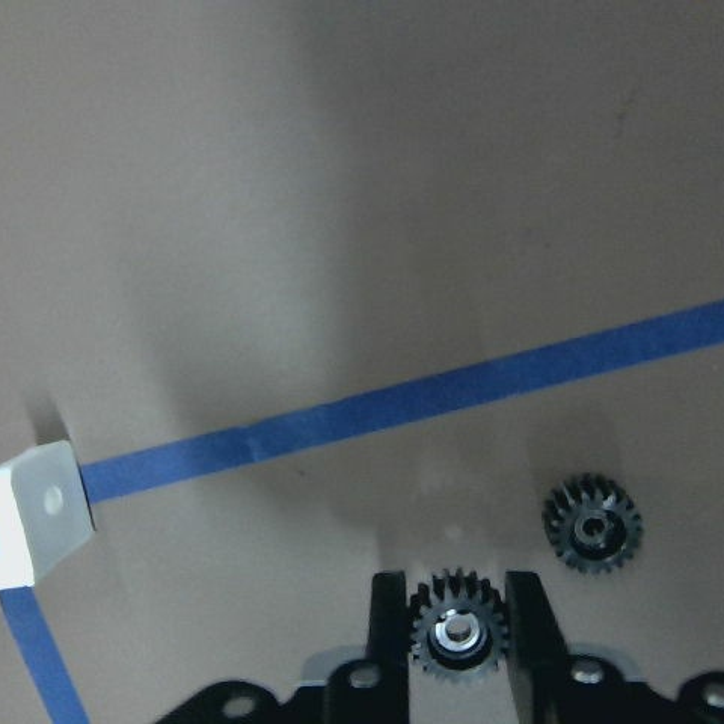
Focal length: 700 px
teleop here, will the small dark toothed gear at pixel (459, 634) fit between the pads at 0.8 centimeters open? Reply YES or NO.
NO
